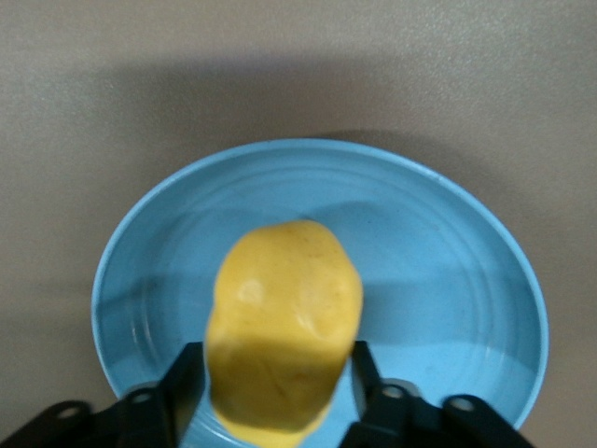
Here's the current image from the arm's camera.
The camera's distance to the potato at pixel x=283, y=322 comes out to 11.9 cm.
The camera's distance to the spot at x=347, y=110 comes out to 14.3 cm.
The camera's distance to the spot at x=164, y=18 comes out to 13.8 cm.
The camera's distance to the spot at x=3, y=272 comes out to 19.0 cm.
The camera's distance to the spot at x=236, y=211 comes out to 15.4 cm.
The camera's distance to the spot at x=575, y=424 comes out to 18.7 cm.
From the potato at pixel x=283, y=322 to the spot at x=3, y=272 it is 16.8 cm.
